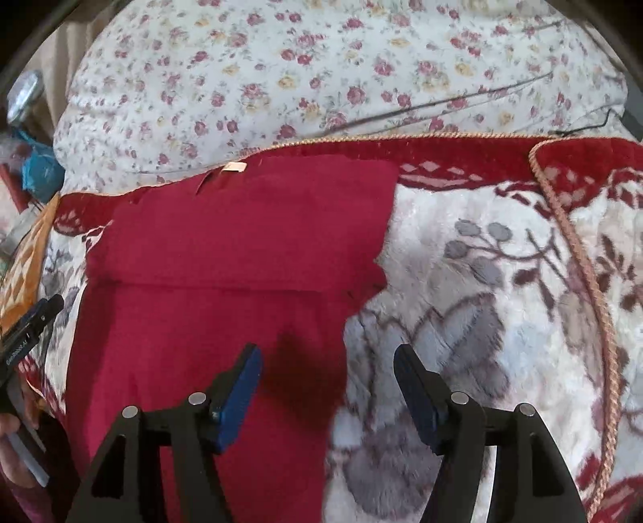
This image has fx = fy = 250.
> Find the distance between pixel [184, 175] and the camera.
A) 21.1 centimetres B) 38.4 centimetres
B
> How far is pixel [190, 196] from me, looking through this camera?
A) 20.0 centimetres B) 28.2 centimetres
B
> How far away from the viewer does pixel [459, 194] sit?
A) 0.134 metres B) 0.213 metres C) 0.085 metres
B
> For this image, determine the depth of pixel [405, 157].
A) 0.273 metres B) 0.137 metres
A
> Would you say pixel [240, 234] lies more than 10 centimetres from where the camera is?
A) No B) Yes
B
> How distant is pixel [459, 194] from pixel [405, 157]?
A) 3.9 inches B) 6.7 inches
A
